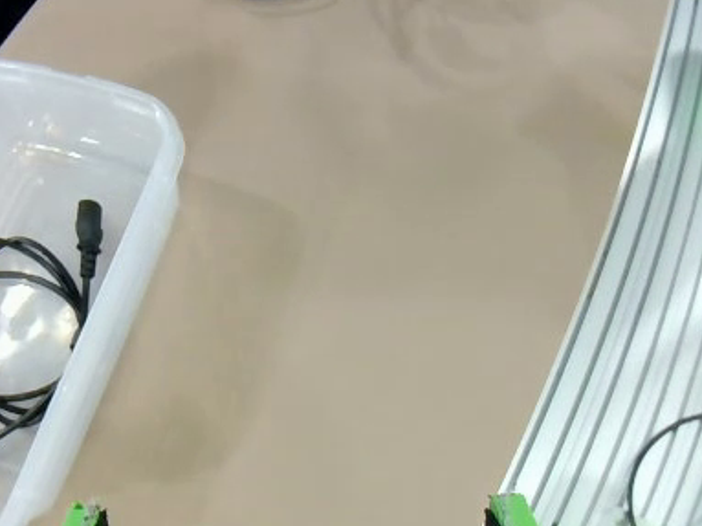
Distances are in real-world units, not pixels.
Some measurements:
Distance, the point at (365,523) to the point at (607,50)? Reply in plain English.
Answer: Straight-line distance, the point at (365,523) to the point at (607,50): 50.5 centimetres.
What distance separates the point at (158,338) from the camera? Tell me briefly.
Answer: The camera depth at the point at (158,338) is 50.3 centimetres.
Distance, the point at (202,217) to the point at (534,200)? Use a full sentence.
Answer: The Euclidean distance from the point at (202,217) to the point at (534,200) measures 28.1 centimetres.
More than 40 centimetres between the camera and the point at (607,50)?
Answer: yep
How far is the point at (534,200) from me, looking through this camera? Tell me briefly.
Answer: The point at (534,200) is at a depth of 56.0 centimetres.
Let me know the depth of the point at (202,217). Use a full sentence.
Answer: From the viewpoint of this photo, the point at (202,217) is 53.8 centimetres away.
